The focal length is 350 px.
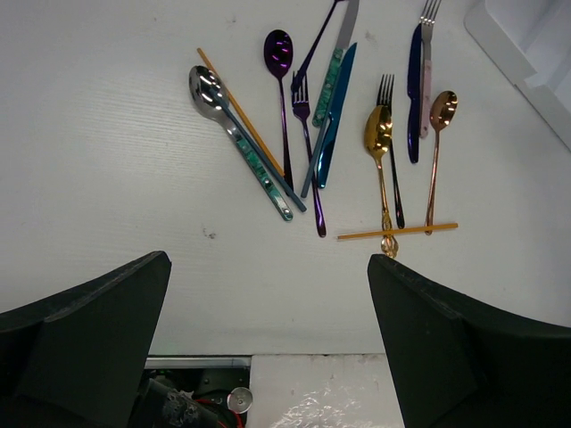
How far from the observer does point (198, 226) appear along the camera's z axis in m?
0.408

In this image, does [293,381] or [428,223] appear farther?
[428,223]

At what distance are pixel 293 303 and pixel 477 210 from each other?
1.022ft

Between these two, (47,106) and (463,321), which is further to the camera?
(47,106)

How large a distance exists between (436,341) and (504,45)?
1.955ft

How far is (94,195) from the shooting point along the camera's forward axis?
380 millimetres

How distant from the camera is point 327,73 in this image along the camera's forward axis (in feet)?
1.510

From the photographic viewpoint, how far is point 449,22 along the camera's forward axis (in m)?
0.526

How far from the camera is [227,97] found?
0.419 m

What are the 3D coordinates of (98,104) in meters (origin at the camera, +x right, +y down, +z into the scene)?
(-0.206, -0.129, 0.388)

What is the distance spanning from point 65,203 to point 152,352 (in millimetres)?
188

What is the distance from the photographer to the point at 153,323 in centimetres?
13.2

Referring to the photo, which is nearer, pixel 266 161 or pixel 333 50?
pixel 266 161

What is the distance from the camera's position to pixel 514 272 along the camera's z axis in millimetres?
522

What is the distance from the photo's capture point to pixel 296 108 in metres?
0.444

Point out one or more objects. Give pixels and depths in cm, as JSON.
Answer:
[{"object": "orange chopstick", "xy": [397, 231], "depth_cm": 46.9}, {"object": "slotted silver spoon", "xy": [210, 89], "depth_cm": 39.8}]

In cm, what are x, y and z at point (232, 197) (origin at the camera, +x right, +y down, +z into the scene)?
(-6.0, -2.7, 42.0)

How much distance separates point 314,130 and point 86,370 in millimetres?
409
